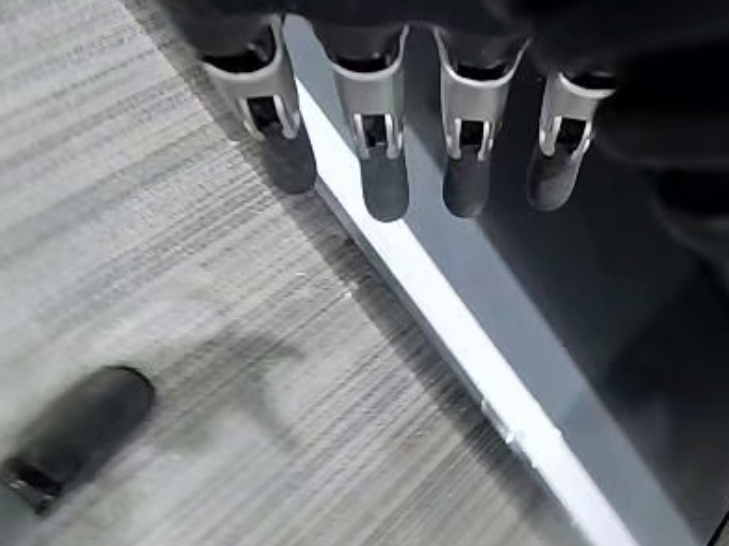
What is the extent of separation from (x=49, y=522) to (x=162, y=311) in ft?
0.619

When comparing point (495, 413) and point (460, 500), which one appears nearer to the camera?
point (495, 413)

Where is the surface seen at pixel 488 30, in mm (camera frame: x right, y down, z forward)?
(17, -33, 80)

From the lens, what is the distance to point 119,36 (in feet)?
1.878

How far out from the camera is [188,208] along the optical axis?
0.565 metres

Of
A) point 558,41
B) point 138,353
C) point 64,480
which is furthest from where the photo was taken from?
point 138,353

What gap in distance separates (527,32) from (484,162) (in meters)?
0.112

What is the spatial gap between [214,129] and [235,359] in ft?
0.702

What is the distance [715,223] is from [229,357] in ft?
1.720

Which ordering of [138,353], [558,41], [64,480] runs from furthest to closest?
[138,353], [64,480], [558,41]

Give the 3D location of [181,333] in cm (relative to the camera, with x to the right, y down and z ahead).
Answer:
(-15.8, 5.5, 55.0)

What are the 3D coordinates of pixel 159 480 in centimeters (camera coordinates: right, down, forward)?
(-17.3, 17.9, 53.0)

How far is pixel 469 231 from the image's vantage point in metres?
0.487

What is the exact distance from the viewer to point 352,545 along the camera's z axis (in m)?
0.555

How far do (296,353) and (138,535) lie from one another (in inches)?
7.77

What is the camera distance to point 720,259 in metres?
0.068

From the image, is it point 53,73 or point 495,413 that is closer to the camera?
point 495,413

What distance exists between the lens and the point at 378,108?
0.154m

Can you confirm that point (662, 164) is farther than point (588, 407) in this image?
No

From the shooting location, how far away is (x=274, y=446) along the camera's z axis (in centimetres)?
55.2

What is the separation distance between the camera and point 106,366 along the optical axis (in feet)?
1.752

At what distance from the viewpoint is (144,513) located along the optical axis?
0.524 meters

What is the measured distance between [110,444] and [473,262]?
0.327 meters
